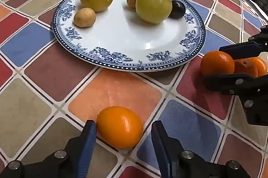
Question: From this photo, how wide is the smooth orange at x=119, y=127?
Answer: 1.4 inches

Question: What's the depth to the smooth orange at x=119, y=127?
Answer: 4.4 inches

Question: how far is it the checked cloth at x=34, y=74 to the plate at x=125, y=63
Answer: 4.0 inches

